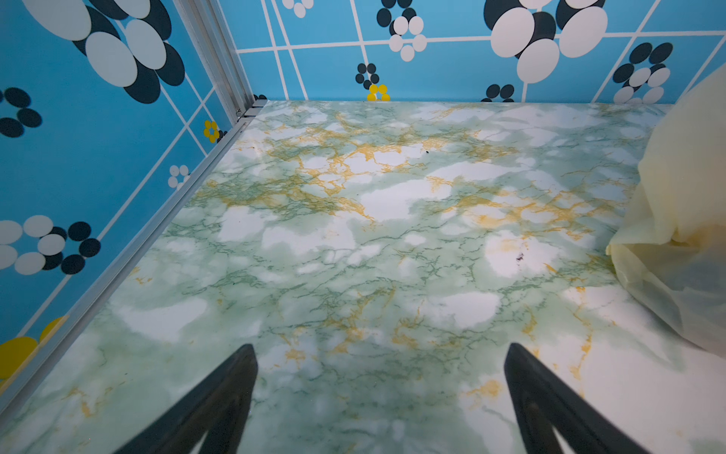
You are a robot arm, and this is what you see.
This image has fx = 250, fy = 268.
Of pixel <240, 68> and pixel <620, 401>, the camera is farther from pixel <240, 68>.
The distance from the camera to pixel <122, 92> comes out to 274 millimetres.
The range from the camera to pixel <109, 15> is 259 millimetres.
A string stretched from pixel <240, 68> to pixel <455, 369> would measure 486 millimetres.
Along the camera's viewing axis, pixel <357, 20> is 361 millimetres out.
